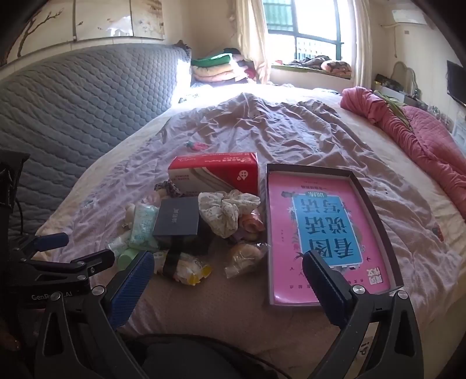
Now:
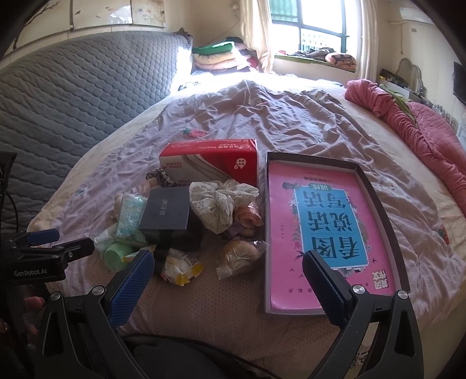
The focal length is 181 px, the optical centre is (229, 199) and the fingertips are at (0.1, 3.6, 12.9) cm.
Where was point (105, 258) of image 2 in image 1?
[119, 262]
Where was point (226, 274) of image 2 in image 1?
[233, 273]
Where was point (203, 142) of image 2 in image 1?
[208, 155]
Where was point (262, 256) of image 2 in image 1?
[265, 256]
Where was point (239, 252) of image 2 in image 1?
[244, 254]
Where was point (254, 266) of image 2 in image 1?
[258, 265]
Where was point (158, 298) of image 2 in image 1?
[170, 298]
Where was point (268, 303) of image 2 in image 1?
[271, 297]
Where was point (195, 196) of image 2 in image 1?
[204, 205]
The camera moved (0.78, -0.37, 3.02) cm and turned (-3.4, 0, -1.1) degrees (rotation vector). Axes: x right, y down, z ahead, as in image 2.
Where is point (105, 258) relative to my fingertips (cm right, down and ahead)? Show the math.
In image 1: (119, 262)
Lens distortion: too large to triangulate
Depth ~ 22.0 cm
Right of the camera ~ -19.2 cm
Down from the camera ~ 9.0 cm
From the fingertips = (right, down, depth) - fingertips = (-19.2, 9.0, 22.0) - (0.1, 3.6, 12.9) = (-19.3, 5.4, 9.1) cm
Between the fingers? no
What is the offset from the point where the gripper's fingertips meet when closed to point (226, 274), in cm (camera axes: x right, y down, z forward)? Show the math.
In image 1: (233, 273)
Lens distortion: small
Without the rotation = (233, 273) rotated by (3.4, 0, 1.1) degrees = (232, 261)
Parallax in y = 261 - 274 = -13 px
Pixels from centre = 261 - 199 = 62 px
Depth = (focal length * move down - pixels from centre * move ahead) / parallax = (181 * (-0.37) - 62 * 3.02) / (-13) = (-66.97 - 187.24) / (-13) = -254.21 / (-13) = 19.6 cm
Right of the camera ~ -0.4 cm
Down from the camera ~ 8.6 cm
From the fingertips = (right, down, depth) - fingertips = (-0.4, 8.6, 19.6) - (0.1, 3.6, 12.9) = (-0.5, 5.0, 6.7) cm
Between the fingers? no
